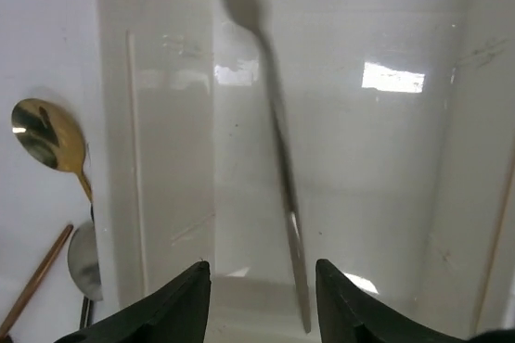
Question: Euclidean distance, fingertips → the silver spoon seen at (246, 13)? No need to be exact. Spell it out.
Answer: thirteen centimetres

